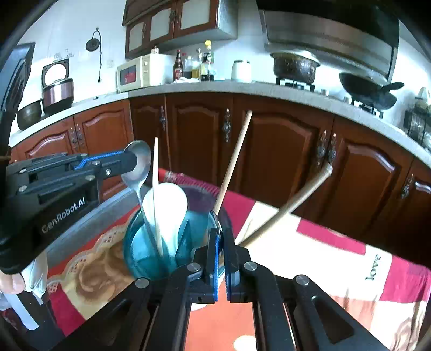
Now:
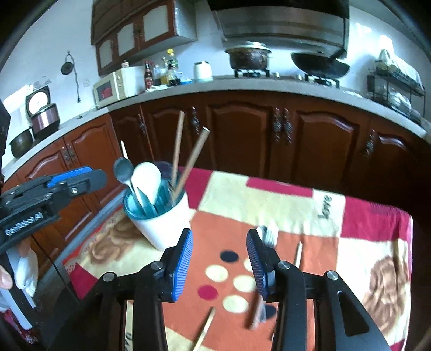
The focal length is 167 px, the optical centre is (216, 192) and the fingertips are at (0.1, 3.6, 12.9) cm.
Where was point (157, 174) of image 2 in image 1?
[183, 204]
